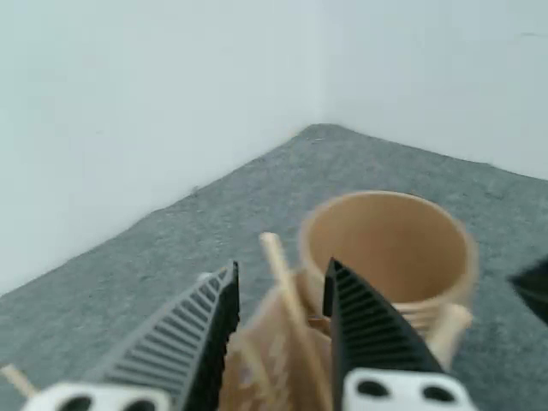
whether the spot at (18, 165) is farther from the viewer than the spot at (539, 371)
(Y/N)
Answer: Y.
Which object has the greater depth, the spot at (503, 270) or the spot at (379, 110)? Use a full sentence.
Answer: Measured from the camera, the farther of the spot at (503, 270) and the spot at (379, 110) is the spot at (379, 110).
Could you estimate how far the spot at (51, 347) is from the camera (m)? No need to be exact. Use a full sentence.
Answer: Looking through the camera, the spot at (51, 347) is about 0.37 m away.
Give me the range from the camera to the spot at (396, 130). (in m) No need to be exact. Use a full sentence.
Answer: The camera is separated from the spot at (396, 130) by 0.68 m.
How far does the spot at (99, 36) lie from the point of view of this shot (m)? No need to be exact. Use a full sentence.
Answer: The camera is separated from the spot at (99, 36) by 0.41 m.
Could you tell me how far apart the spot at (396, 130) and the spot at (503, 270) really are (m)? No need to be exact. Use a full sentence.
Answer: Taking depth into account, the spot at (396, 130) and the spot at (503, 270) are 0.35 m apart.
